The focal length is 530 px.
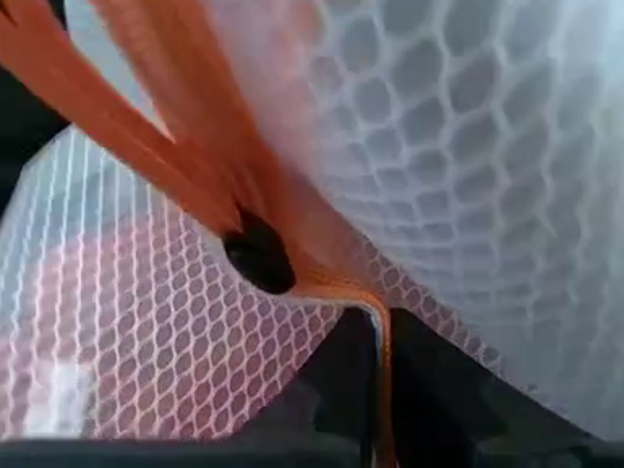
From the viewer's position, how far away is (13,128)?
6.47 inches

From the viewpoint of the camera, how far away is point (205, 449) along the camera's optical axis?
0.113ft

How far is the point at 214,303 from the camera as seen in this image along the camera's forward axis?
0.426ft

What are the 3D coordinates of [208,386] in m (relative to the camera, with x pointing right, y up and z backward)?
(-0.025, -0.037, -0.126)

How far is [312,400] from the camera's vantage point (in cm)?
6.6

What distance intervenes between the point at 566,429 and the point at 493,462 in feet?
0.043

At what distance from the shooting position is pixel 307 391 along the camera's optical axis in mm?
68

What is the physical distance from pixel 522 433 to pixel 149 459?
43mm

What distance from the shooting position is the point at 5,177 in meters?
0.161

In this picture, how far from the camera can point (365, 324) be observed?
0.305ft

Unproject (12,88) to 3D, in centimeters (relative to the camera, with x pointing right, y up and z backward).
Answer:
(-9.3, 4.5, -16.6)

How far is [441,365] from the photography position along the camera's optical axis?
76mm

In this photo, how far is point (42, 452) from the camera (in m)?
0.034

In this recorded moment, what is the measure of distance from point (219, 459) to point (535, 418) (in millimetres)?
43

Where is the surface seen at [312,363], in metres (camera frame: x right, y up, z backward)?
(0.000, -0.019, -0.077)

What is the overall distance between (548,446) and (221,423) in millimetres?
86
